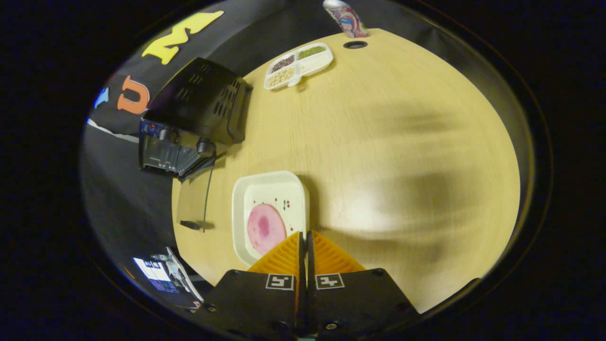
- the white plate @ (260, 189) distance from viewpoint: 20.7 cm
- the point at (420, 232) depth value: 10.7 cm
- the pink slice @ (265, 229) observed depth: 17.9 cm
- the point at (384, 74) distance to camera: 15.4 cm
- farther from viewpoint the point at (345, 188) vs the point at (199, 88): The point at (199, 88)
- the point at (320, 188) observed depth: 17.6 cm
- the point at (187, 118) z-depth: 17.1 cm
